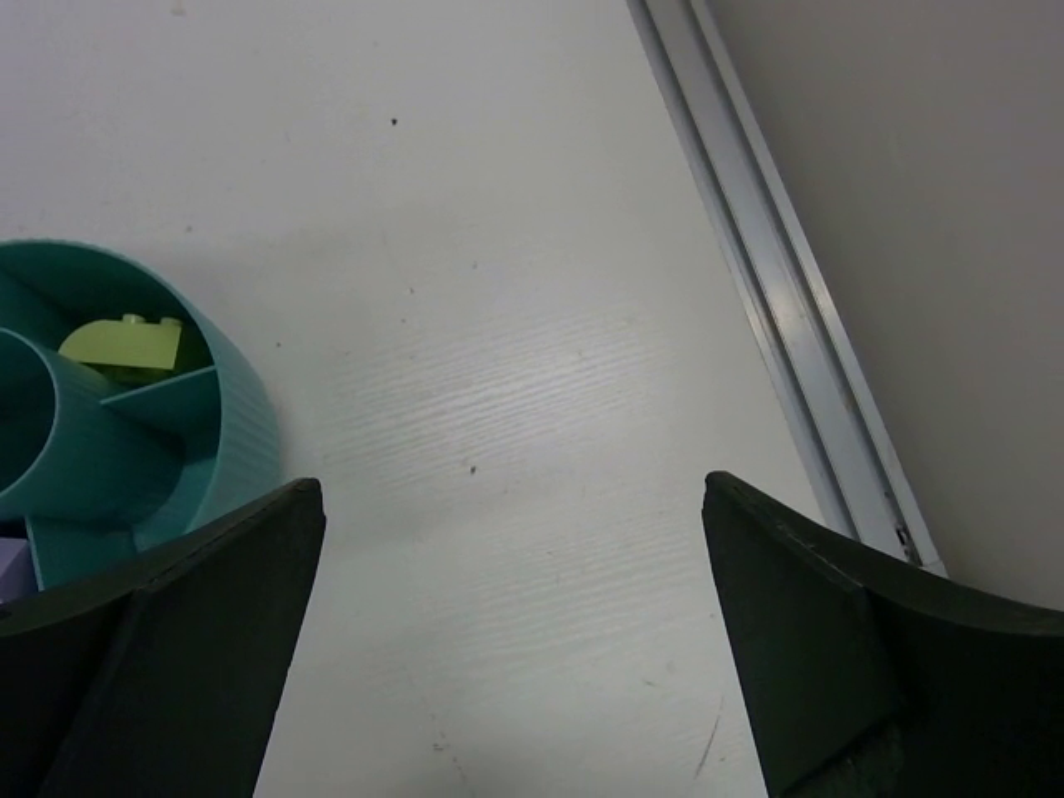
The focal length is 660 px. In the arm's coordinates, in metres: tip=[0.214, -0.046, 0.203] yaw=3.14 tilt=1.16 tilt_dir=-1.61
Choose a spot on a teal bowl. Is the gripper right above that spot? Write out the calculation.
Teal bowl: pixel (112, 469)
Going straight down, the gripper lands at: (498, 546)
Error right in the picture ≈ -0.145 m
Error up in the picture ≈ 0.022 m
Picture right, in the arm's axes = (cos(yaw), sin(yaw)) = (cos(3.14), sin(3.14)) = (-1.000, 0.002)
Picture up, in the arm's axes = (-sin(yaw), cos(yaw)) = (-0.002, -1.000)
Move = error right × picture right + error up × picture up = -0.145 × (-1.000, 0.002) + 0.022 × (-0.002, -1.000) = (0.145, -0.022) m
New position = tip + move = (0.214, -0.046) + (0.145, -0.022) = (0.359, -0.068) m
Distance to move = √(0.145² + (-0.022)²) = 0.147 m
Lined up (within 0.02 m)? 0.147 ≥ 0.02, so no
